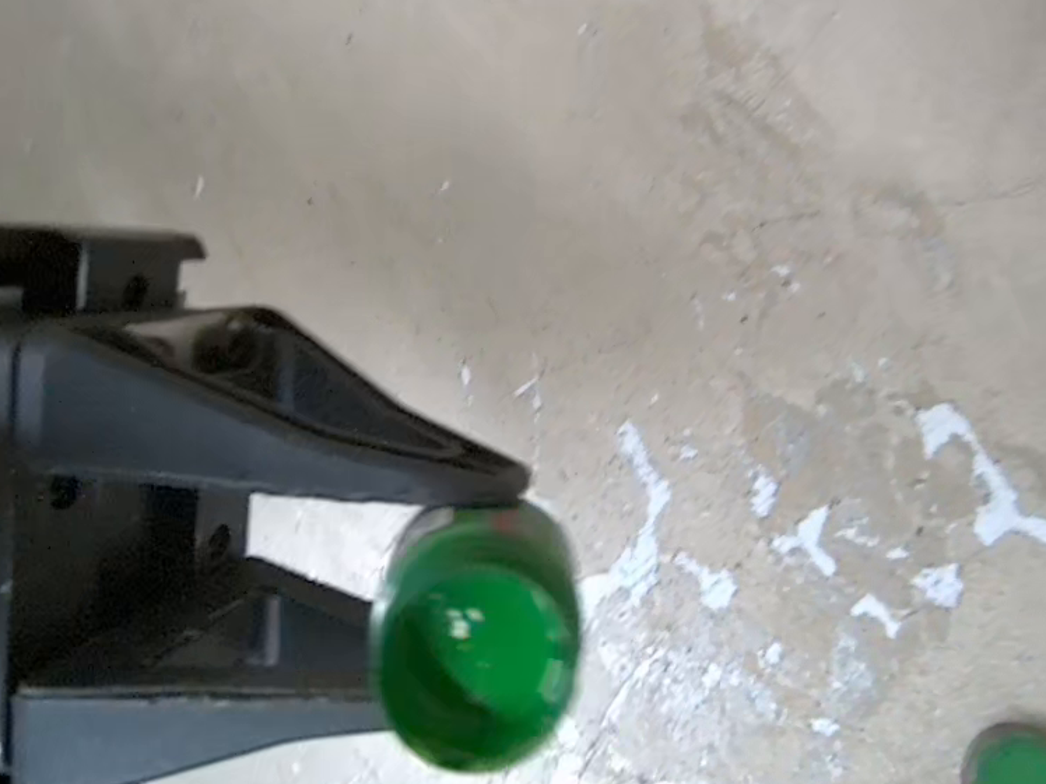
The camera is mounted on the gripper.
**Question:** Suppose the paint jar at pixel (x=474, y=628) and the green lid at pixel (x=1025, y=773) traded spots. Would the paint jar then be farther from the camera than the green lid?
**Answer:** yes

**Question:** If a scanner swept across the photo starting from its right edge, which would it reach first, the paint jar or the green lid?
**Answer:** the green lid

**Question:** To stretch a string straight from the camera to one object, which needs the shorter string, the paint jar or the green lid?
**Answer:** the paint jar

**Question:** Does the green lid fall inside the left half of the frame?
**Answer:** no

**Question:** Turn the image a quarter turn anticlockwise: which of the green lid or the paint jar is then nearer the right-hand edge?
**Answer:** the green lid

